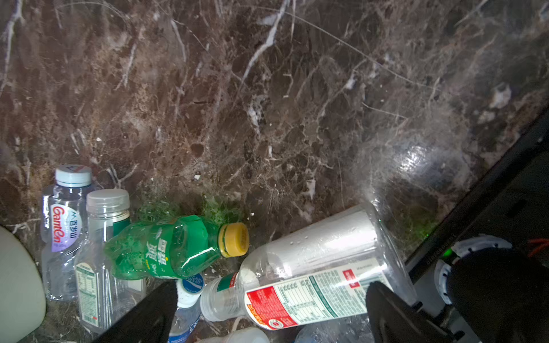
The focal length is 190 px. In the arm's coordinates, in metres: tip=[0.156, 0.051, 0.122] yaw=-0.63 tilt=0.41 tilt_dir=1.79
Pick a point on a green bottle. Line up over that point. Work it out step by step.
Green bottle: pixel (168, 249)
Spot straight below the gripper: (304, 206)
Gap right in the picture ≈ -0.119 m
Gap up in the picture ≈ -0.031 m
Picture right, in the arm's axes = (cos(yaw), sin(yaw)) = (cos(-0.63), sin(-0.63)) = (0.808, -0.589)
Picture up, in the arm's axes = (-sin(yaw), cos(yaw)) = (0.589, 0.808)
Move = gap right × picture right + gap up × picture up = -0.119 × (0.808, -0.589) + (-0.031) × (0.589, 0.808) = (-0.114, 0.045) m
Target = tip + move = (0.156, 0.051) + (-0.114, 0.045) = (0.042, 0.096) m
Distance to move = √((-0.114)² + 0.045²) = 0.123 m
Lined up before the move (within 0.02 m)? 0.123 ≥ 0.02, so no
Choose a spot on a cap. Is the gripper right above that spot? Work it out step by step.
Cap: pixel (73, 175)
Spot straight below the gripper: (304, 206)
Gap right in the picture ≈ -0.274 m
Gap up in the picture ≈ 0.025 m
Picture right, in the arm's axes = (cos(yaw), sin(yaw)) = (cos(-0.63), sin(-0.63)) = (0.808, -0.589)
Picture up, in the arm's axes = (-sin(yaw), cos(yaw)) = (0.589, 0.808)
Move = gap right × picture right + gap up × picture up = -0.274 × (0.808, -0.589) + 0.025 × (0.589, 0.808) = (-0.207, 0.182) m
Target = tip + move = (0.156, 0.051) + (-0.207, 0.182) = (-0.051, 0.233) m
Distance to move = √((-0.207)² + 0.182²) = 0.276 m
Lined up (within 0.02 m)? 0.276 ≥ 0.02, so no
